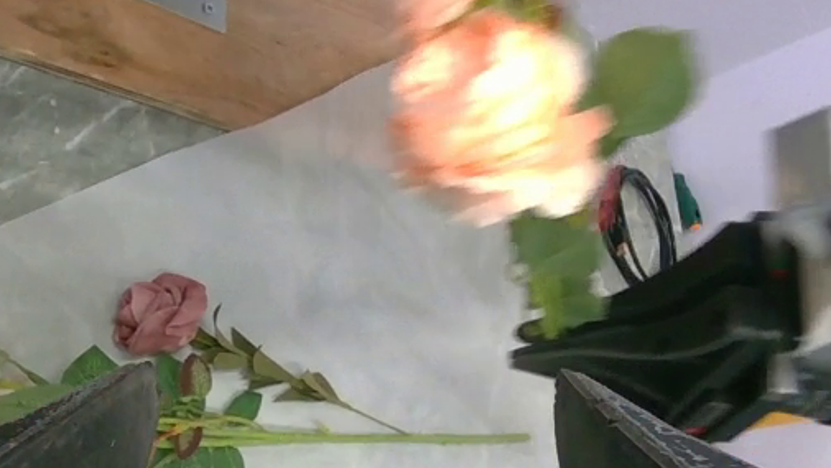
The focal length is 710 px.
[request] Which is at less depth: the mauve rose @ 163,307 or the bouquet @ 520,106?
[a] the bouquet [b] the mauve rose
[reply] a
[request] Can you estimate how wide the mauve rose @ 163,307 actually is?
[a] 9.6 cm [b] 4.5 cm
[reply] b
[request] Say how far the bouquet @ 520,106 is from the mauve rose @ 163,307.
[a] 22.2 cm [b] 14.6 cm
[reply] a
